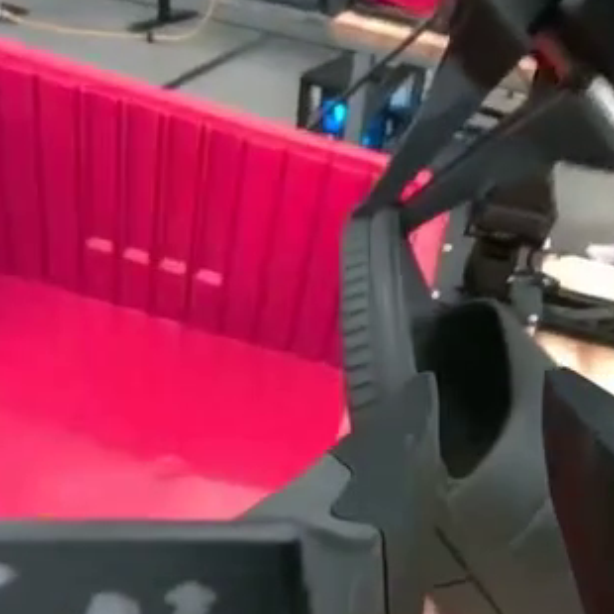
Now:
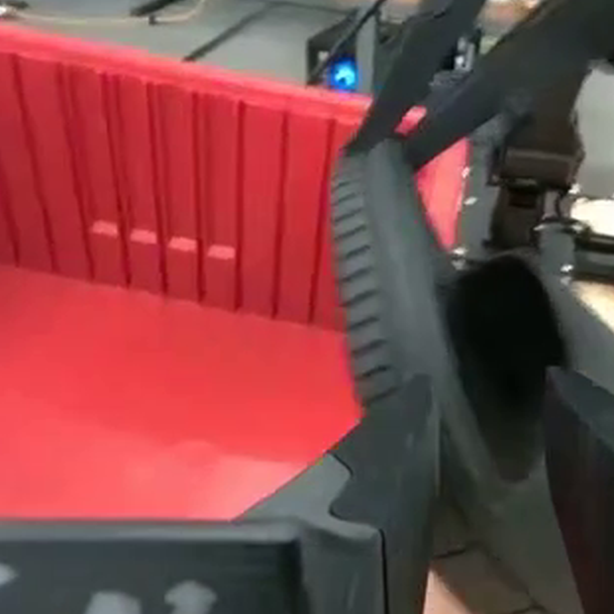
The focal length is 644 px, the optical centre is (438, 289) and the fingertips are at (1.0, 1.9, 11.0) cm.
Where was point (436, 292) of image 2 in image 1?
[412, 330]
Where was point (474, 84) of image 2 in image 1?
[461, 168]
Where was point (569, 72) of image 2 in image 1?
[536, 167]
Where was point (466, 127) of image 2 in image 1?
[452, 200]
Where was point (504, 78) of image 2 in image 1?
[485, 167]
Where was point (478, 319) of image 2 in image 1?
[450, 357]
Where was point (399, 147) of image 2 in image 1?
[397, 212]
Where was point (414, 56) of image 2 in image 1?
[417, 140]
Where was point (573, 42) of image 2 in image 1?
[539, 148]
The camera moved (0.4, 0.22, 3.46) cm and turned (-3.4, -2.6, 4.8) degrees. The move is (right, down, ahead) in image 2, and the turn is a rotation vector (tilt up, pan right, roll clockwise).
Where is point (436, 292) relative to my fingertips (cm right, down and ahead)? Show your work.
In image 1: (412, 330)
Lens distortion: small
Corrected for the turn = (412, 330) rotated by (3.4, 2.6, -4.8) degrees = (443, 293)
Disparity in x = 443 - 436 = 7 px, too small to triangulate
Depth: about 14.1 cm
Right of the camera = (x - centre x) * depth / focal length = (436 - 438) * 14.1 / 644 = 0.0 cm
Down from the camera = (y - centre y) * depth / focal length = (292 - 289) * 14.1 / 644 = 0.1 cm
From the fingertips = (right, down, depth) - fingertips = (0.0, 0.1, 14.1) - (1.0, 1.9, 11.0) = (-1.0, -1.8, 3.1) cm
Between the fingers? no
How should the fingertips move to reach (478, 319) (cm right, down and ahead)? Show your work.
In image 1: (450, 357)
Lens distortion: small
Corrected for the turn = (450, 357) rotated by (3.4, 2.6, -4.8) degrees = (483, 316)
Disparity in x = 483 - 478 = 5 px, too small to triangulate
Depth: about 17.7 cm
Right of the camera = (x - centre x) * depth / focal length = (478 - 438) * 17.7 / 644 = 1.1 cm
Down from the camera = (y - centre y) * depth / focal length = (319 - 289) * 17.7 / 644 = 0.8 cm
From the fingertips = (right, down, depth) - fingertips = (1.1, 0.8, 17.7) - (1.0, 1.9, 11.0) = (0.1, -1.1, 6.7) cm
Between the fingers? no
